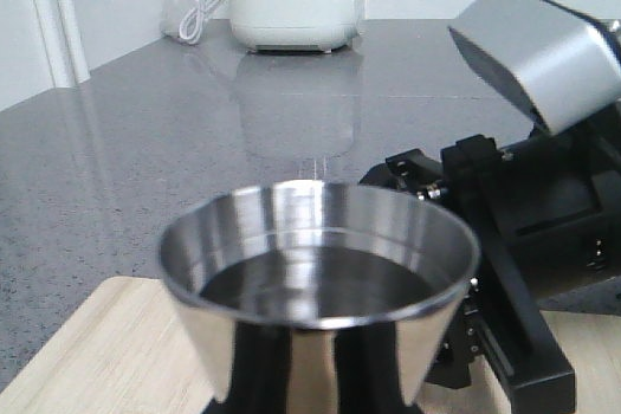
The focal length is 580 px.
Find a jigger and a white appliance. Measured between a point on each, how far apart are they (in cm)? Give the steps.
Jigger: at (318, 290), depth ≈ 10.6 cm
White appliance: at (266, 24), depth ≈ 89.3 cm
Offset across the image ≈ 37.2 cm
Depth offset = 89.3 - 10.6 = 78.7 cm
Total distance = sqrt(offset across the image^2 + depth offset^2) = sqrt(37.2^2 + 78.7^2) = 87.0 cm
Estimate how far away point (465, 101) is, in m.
0.680
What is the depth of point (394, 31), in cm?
106.8
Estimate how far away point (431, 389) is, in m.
0.244
